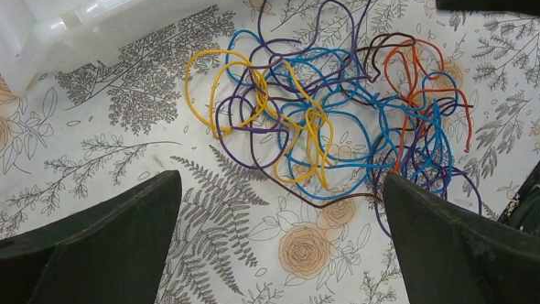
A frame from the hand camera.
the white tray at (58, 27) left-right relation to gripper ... left
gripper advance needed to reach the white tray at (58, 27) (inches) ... 3
